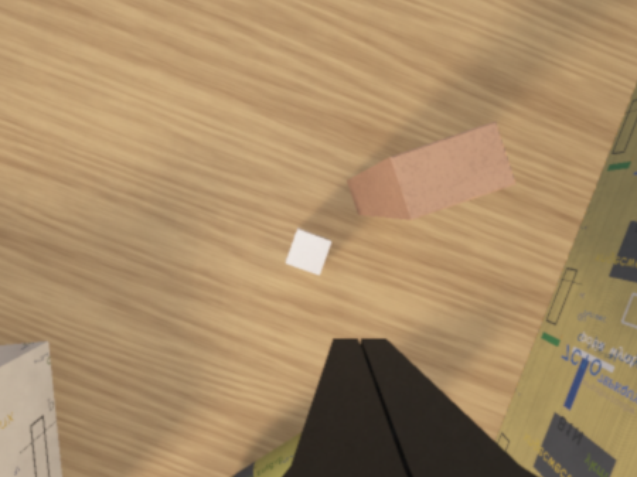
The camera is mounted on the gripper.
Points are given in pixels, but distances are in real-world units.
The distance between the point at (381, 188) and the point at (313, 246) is 10.2 cm.
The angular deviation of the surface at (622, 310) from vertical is 0 degrees.
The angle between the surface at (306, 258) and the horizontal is 0 degrees.
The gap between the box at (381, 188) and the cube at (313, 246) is 3.0 cm.
